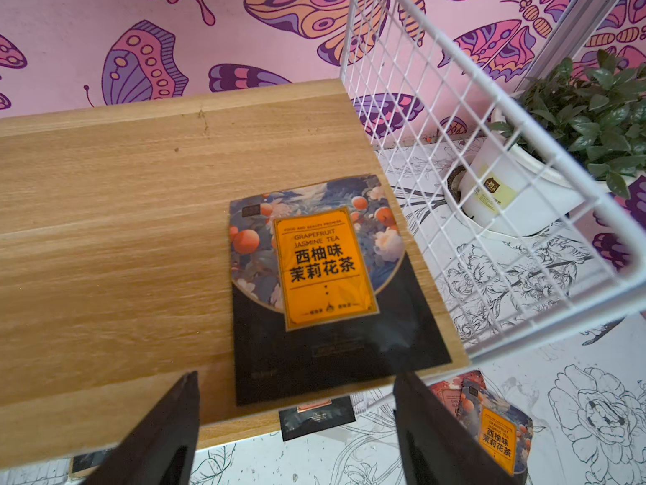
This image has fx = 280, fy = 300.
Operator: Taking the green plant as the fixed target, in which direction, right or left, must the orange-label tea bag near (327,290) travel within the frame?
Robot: right
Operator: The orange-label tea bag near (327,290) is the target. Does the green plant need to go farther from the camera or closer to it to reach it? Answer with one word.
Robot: closer
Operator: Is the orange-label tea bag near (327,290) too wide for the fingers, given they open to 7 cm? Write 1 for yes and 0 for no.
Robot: 0
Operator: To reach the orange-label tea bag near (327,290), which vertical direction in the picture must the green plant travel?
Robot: down
